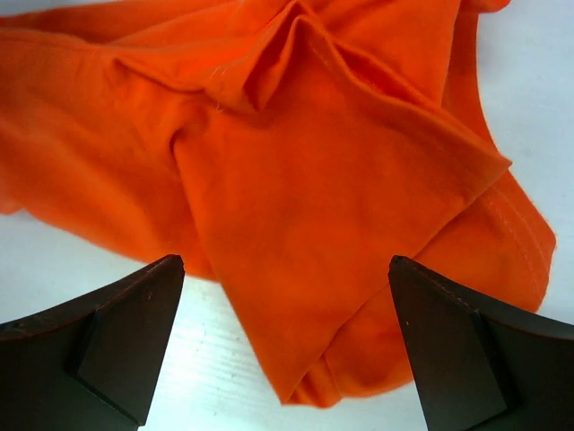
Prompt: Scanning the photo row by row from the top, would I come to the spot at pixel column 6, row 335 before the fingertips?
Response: no

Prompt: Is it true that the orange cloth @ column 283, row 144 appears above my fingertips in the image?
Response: yes

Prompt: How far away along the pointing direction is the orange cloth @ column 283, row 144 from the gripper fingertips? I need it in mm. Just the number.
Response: 66

